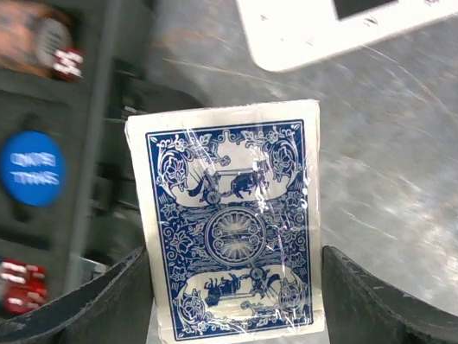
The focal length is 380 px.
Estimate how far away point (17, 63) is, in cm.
21.0
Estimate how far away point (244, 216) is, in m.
0.131
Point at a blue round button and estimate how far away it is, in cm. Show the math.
Position in the image: (31, 163)
Edge pixels: (31, 130), (31, 205)
Size in pixels = 205 - 130 = 75 px
Physical size ≈ 4.8 cm
Depth = focal length · physical size / size in pixels = 380 · 4.8 / 75 = 24.3 cm
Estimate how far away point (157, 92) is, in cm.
22.7
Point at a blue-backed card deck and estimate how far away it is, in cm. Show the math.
Position in the image: (224, 160)
Edge pixels: (221, 108), (246, 340)
Size in pixels = √((246 - 221)² + (340 - 108)²) = 233 px
Physical size ≈ 8.4 cm
Depth = focal length · physical size / size in pixels = 380 · 8.4 / 233 = 13.7 cm
